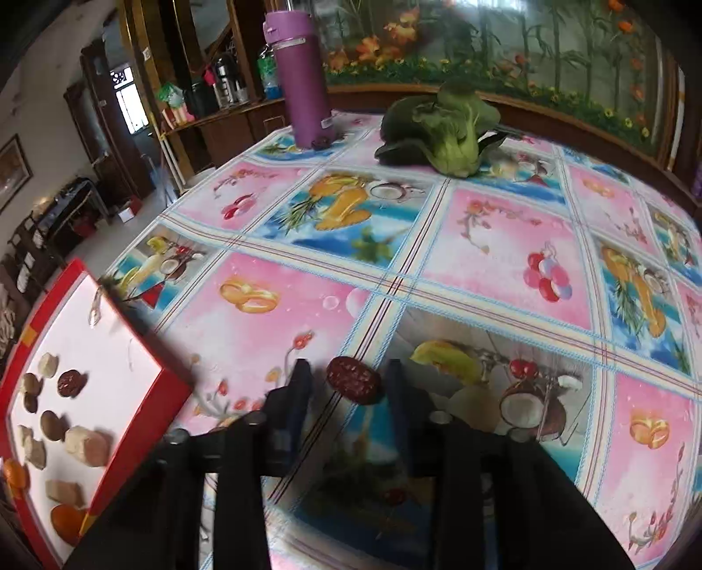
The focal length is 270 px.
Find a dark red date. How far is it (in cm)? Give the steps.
Position in the image: (355, 381)
Edge pixels: (344, 398), (366, 364)
Apparent size = √((366 - 344)² + (398 - 364)²) = 40 px
True size ≈ 1.8 cm
Depth = focal length · true size / apparent size = 270 · 1.8 / 40 = 12.2 cm
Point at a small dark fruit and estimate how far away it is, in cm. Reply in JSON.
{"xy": [320, 140], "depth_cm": 33.5}
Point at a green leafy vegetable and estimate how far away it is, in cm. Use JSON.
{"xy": [448, 126], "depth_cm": 20.0}
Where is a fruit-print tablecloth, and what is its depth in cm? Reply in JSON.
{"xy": [504, 245], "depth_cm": 17.3}
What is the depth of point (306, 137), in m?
0.33
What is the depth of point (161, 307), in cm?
18.2
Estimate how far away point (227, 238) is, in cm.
22.5
